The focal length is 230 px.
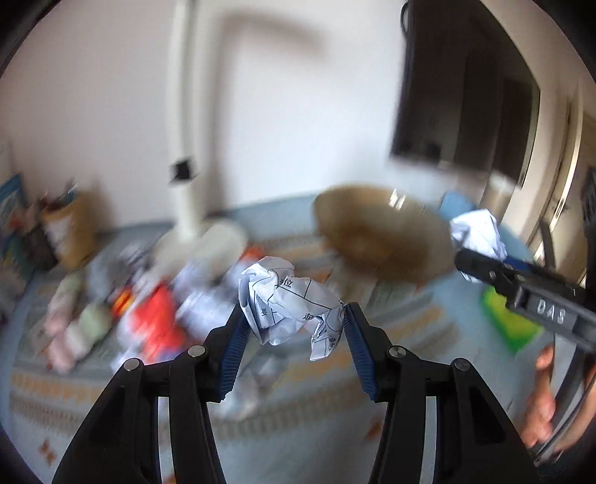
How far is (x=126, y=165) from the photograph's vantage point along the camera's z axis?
310 mm

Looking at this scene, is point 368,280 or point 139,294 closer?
point 139,294

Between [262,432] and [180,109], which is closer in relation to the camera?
[262,432]

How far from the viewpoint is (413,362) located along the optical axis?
0.210 ft

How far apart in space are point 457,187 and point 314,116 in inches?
23.95

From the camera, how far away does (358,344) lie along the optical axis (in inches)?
3.44

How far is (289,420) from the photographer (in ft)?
0.57

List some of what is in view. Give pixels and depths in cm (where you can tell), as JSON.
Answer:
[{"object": "patterned tablecloth", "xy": [316, 420], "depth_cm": 17.6}, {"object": "brown round bowl", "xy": [383, 234], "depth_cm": 43.6}, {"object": "white lamp", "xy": [183, 152], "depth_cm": 28.3}, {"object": "green pack", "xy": [510, 323]}, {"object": "brown holder", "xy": [67, 231]}]

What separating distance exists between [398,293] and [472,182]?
71.8 centimetres

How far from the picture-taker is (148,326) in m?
0.18

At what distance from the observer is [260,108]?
346 mm

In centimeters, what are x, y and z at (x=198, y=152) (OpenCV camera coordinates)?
(-17.2, -17.0, 35.5)

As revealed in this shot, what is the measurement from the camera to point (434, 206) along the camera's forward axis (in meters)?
0.66

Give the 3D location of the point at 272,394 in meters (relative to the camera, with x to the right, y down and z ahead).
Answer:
(-0.024, 0.147, 0.196)

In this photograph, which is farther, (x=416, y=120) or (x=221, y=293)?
(x=416, y=120)

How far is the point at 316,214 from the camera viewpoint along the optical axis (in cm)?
35.5

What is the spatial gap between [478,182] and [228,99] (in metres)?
0.93

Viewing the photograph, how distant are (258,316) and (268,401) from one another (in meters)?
0.15
